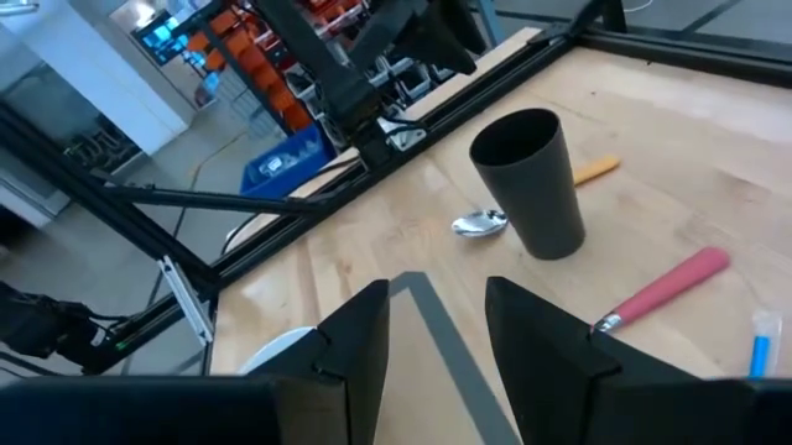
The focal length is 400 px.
> Would the black cup be cut away before the middle if you cropped the photo bit by bit from its right side?
yes
> Would the black cup get closer to the centre if the camera's view shifted right?
yes
